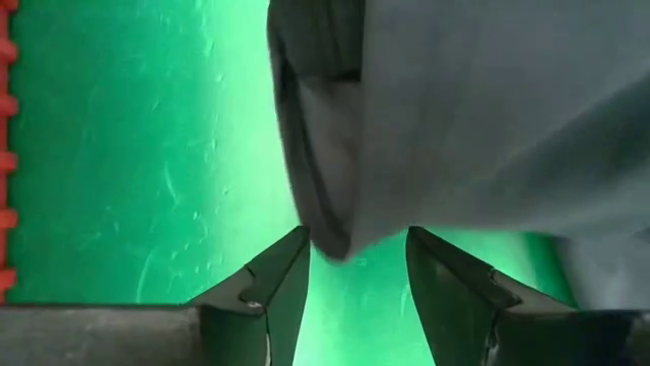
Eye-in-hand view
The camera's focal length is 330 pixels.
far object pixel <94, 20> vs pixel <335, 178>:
Pixel <94, 20>.
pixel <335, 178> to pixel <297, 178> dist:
2.1 cm.
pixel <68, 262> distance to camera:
18.2 cm.
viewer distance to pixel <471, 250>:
16.8 cm.
